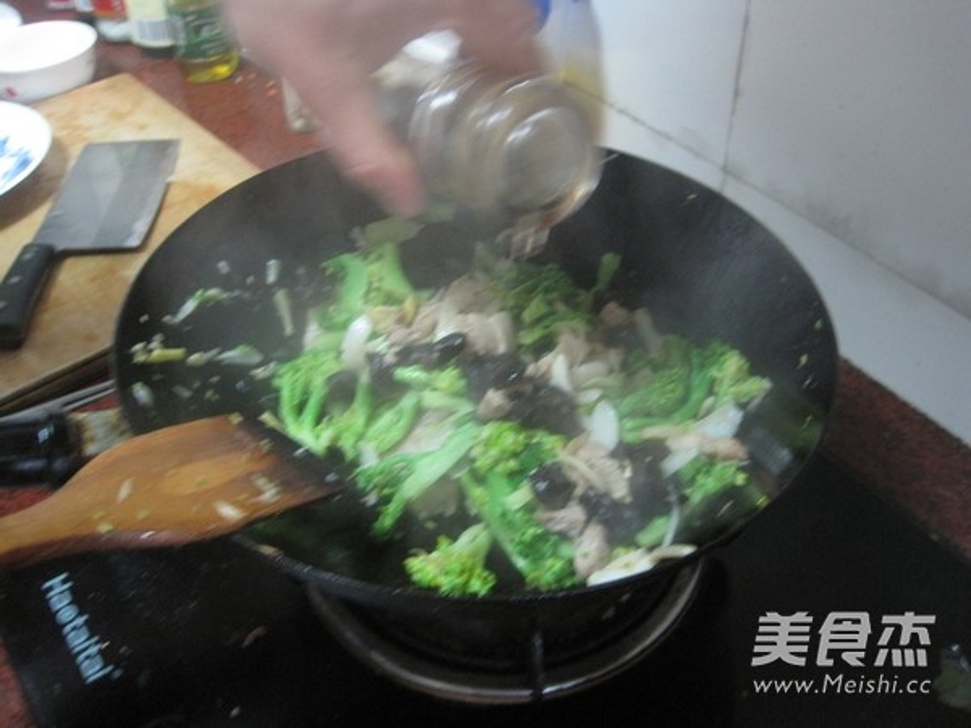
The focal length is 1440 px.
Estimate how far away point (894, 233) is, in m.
0.615
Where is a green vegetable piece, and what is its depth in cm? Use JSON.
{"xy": [521, 534], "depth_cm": 59.4}
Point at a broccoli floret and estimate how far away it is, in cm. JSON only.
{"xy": [683, 385], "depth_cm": 65.7}
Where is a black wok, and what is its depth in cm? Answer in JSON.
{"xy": [657, 275], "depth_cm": 69.5}
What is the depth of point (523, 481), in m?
0.613
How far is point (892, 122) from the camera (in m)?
0.591
